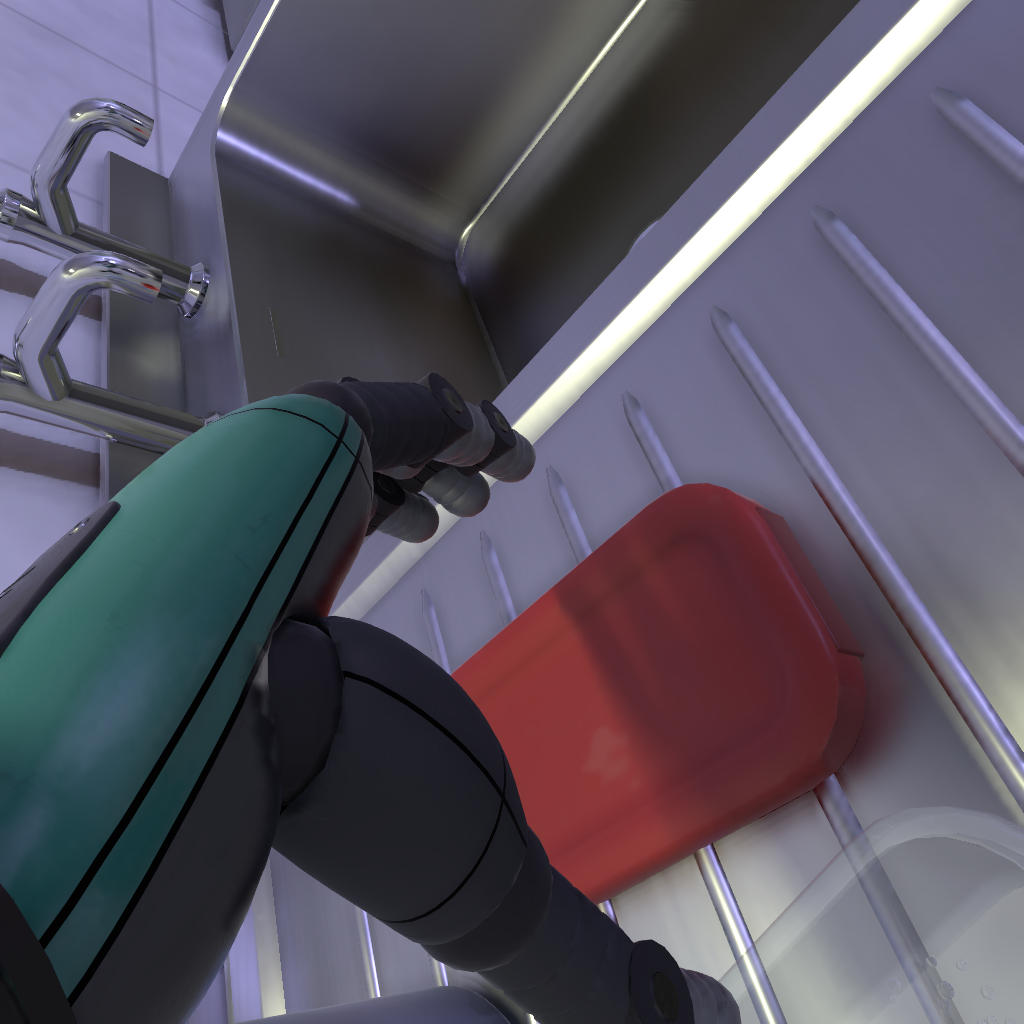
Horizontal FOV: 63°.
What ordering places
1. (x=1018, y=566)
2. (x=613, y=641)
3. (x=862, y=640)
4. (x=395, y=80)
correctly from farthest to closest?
(x=395, y=80), (x=613, y=641), (x=862, y=640), (x=1018, y=566)

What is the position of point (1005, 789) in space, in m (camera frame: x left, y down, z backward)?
(-0.116, 0.065, -0.198)

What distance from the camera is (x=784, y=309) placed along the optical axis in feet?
0.899

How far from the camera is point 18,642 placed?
8.5 cm

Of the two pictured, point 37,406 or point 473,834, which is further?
point 37,406

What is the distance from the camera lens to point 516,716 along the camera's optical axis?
0.994 feet

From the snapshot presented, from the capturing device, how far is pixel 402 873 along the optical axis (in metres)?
0.103

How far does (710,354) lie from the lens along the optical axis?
293 millimetres

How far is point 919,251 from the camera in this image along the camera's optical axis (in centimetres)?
24.4

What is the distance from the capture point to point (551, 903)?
4.83 inches

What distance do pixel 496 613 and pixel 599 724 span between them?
85 millimetres

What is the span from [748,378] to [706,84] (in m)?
0.554

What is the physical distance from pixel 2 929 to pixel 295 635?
0.042 meters

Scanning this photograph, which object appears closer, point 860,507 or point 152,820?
point 152,820

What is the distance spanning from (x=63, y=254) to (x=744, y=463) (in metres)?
0.583

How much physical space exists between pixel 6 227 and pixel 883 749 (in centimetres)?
66.1

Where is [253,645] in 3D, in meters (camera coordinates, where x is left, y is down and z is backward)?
(0.028, 0.015, -0.092)

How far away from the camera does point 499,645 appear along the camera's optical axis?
1.024 feet

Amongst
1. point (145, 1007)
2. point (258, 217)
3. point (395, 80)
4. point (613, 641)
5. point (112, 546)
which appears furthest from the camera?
point (395, 80)

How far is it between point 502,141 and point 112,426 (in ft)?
1.748

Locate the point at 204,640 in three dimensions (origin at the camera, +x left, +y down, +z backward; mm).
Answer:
(32, 13, -87)

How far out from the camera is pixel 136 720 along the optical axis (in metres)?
0.078

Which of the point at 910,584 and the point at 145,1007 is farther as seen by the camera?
the point at 910,584
